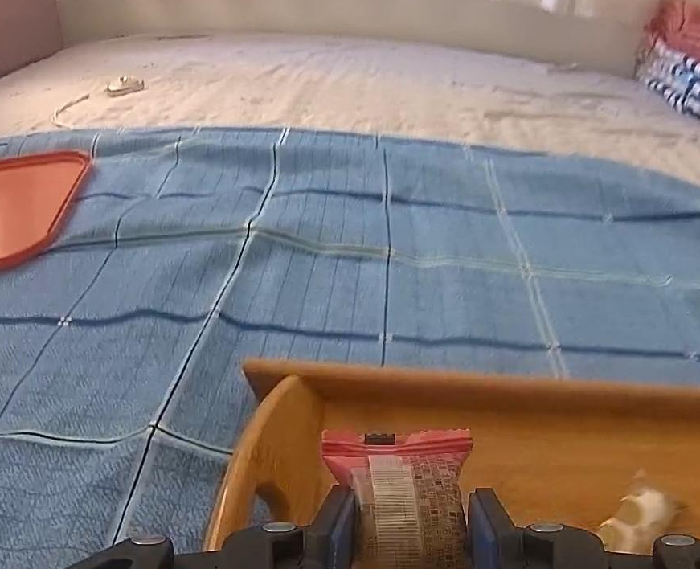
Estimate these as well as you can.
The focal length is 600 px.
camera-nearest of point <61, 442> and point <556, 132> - point <61, 442>
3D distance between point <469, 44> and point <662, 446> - 1.31 metres
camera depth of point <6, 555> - 0.21 metres
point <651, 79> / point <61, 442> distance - 1.50 metres
